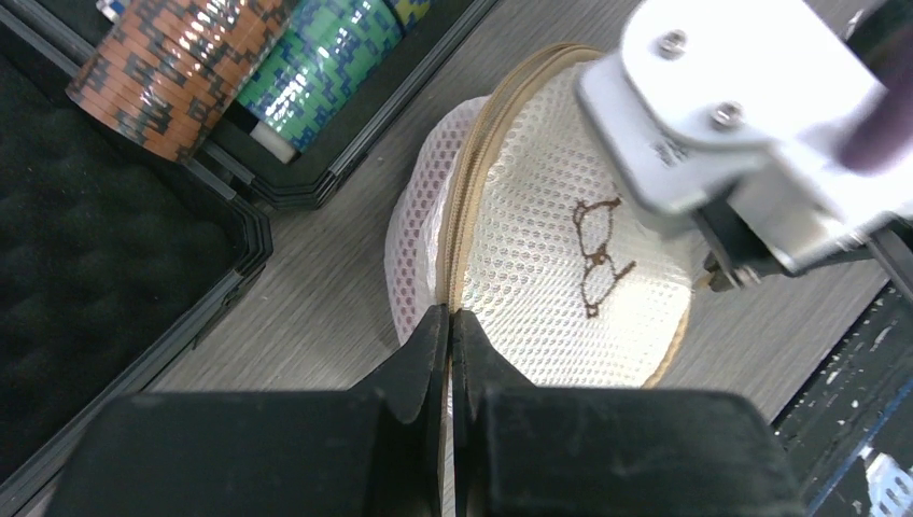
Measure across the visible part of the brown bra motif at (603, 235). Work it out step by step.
Actual size ≈ 4.2 cm
Edges: (600, 201), (610, 295)
Size in the image = √((610 − 600)² + (295 − 201)²) = 95 px
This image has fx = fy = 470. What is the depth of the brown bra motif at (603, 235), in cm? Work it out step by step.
Depth = focal length × actual size / size in the image = 470 × 4.2 / 95 = 20.8 cm
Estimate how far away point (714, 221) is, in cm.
8.6
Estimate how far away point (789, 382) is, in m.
0.315
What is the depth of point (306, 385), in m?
0.251
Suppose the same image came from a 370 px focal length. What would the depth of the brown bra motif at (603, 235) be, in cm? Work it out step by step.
Depth = focal length × actual size / size in the image = 370 × 4.2 / 95 = 16.4 cm
